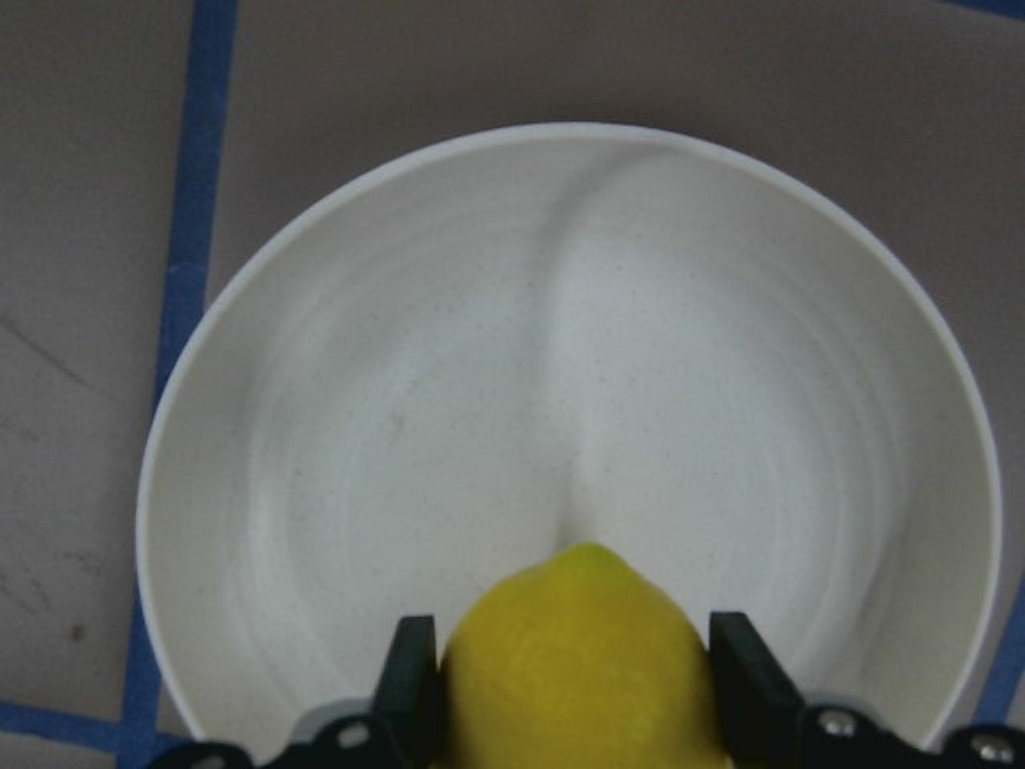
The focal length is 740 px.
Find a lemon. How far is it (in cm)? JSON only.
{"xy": [574, 668], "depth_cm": 13.5}
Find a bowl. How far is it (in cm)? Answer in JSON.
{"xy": [535, 340], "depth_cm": 18.4}
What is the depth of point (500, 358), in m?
0.185
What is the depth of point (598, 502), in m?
0.193
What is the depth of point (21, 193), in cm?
18.2
